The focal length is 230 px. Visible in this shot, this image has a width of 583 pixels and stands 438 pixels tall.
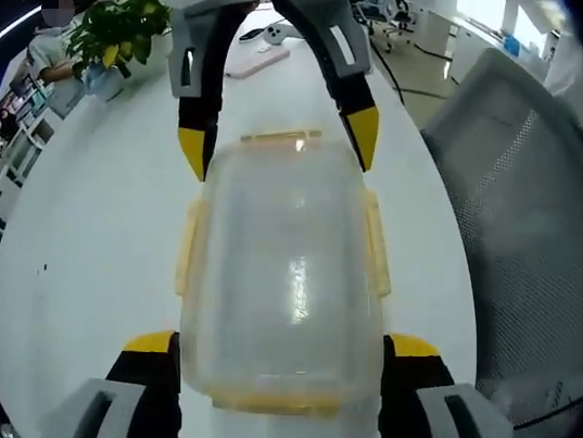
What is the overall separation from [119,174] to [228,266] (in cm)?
27.3

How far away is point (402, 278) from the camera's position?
0.592 feet

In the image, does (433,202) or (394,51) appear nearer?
(433,202)

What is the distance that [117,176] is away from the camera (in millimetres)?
279

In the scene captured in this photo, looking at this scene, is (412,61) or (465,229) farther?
(412,61)

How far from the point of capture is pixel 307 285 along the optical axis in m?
0.149

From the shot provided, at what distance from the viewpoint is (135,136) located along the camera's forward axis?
1.067 feet

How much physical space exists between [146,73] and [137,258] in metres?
0.581

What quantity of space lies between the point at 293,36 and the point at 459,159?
0.500 m

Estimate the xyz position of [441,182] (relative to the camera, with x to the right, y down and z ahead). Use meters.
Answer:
(0.177, -0.045, 0.228)

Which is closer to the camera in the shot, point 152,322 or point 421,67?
point 152,322

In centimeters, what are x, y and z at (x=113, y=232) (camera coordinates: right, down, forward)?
(-22.6, 1.4, 22.8)

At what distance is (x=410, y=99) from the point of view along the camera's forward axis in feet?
5.062

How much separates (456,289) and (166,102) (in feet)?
1.774

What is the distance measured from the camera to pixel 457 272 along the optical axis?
177mm

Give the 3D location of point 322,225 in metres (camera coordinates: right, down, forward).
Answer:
(0.023, 0.005, 0.168)

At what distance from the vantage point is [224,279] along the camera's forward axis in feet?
0.503

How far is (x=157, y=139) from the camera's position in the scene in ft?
1.003

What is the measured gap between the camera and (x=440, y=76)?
180.5 centimetres

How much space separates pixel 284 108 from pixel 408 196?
20.7 cm

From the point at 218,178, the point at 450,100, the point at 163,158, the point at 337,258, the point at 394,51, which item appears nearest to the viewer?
the point at 337,258

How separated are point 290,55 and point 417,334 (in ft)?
1.751

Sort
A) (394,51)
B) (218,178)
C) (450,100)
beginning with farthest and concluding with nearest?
(394,51)
(450,100)
(218,178)
